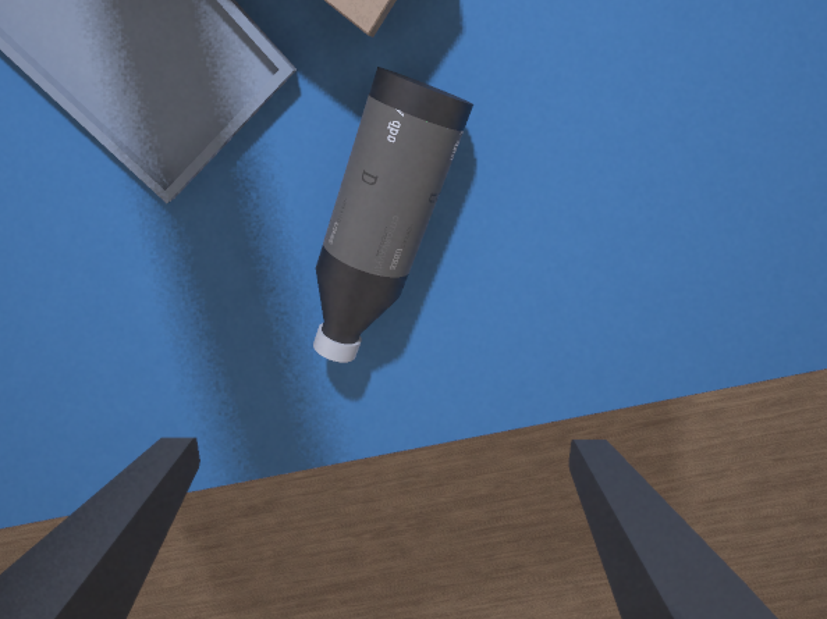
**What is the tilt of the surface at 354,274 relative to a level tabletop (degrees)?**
Around 10 degrees.

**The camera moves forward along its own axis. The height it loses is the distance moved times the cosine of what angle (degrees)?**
Around 24 degrees.

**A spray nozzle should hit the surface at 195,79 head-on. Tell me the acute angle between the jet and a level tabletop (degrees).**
Around 90 degrees.

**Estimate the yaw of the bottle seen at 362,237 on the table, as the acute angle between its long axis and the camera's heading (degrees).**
Around 22 degrees.

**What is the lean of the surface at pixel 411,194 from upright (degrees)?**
Around 68 degrees.

